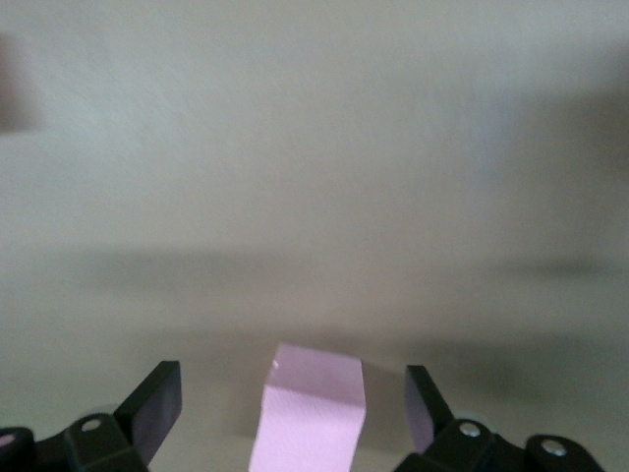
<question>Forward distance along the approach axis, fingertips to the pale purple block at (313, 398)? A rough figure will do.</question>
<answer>about 5 cm</answer>
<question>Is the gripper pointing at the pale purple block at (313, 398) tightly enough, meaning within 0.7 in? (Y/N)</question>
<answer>N</answer>
